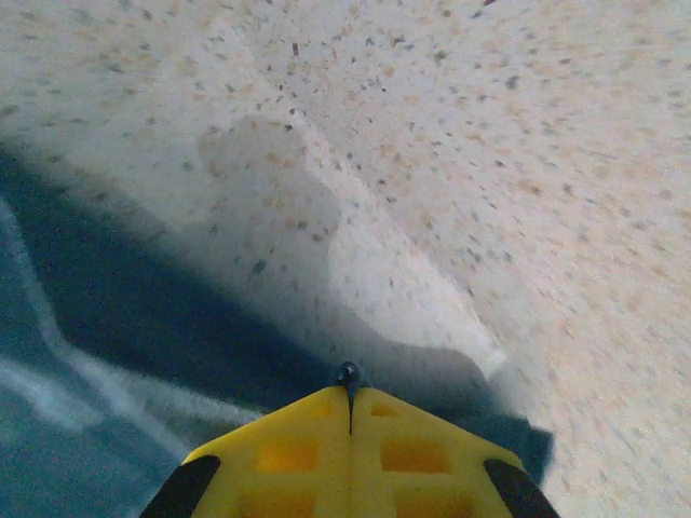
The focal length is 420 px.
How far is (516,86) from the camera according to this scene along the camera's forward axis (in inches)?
5.58

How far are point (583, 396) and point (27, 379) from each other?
0.676 feet

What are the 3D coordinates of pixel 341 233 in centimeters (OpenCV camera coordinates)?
(-0.1, -0.8, 14.1)

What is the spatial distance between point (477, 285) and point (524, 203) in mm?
34

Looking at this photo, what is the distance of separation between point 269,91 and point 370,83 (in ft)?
0.104

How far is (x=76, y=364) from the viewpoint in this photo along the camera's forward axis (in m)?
0.128

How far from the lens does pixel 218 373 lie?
14.0 cm

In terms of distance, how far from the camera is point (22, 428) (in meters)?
0.128

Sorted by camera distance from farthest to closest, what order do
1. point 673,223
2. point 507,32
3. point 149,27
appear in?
point 673,223 → point 507,32 → point 149,27

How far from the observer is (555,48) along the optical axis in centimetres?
14.1

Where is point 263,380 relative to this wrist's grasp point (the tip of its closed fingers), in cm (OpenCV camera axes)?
(-2.9, 0.7, 5.0)

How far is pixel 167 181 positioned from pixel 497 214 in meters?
0.111

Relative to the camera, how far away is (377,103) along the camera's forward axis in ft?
0.439

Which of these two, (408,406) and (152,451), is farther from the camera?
(152,451)

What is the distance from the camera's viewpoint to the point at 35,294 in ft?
0.402

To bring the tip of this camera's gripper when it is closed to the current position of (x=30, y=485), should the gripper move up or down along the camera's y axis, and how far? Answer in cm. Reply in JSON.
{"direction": "down", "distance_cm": 3.9}

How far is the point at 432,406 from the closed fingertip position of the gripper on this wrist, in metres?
0.081

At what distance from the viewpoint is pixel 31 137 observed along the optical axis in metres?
0.117

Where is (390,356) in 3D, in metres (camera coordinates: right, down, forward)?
(0.016, 0.036, 0.155)

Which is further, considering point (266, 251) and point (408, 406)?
point (266, 251)

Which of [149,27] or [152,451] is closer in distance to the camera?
[149,27]

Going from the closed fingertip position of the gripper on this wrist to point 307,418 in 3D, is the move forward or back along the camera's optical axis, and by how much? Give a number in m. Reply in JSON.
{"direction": "back", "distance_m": 0.017}

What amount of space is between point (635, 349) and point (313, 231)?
148 mm

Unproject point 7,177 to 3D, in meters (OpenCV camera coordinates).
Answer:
(-0.095, -0.023, 0.117)

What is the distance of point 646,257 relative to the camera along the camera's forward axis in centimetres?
16.8

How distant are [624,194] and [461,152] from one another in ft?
0.232

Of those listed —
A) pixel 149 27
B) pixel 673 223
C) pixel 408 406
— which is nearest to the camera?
pixel 408 406
